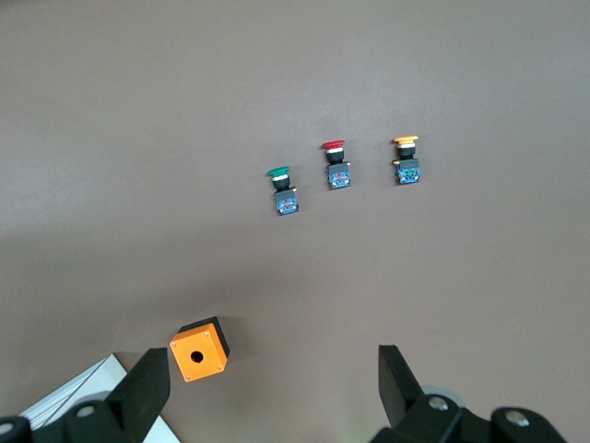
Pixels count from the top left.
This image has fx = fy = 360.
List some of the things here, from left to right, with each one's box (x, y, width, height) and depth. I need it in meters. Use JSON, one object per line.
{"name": "orange cube", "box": [170, 317, 60, 65], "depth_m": 0.606}
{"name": "small toy figure", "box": [267, 166, 32, 49], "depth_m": 0.606}
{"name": "small toy figure", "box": [322, 140, 28, 49], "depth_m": 0.599}
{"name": "small toy figure", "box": [393, 136, 27, 49], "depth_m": 0.596}

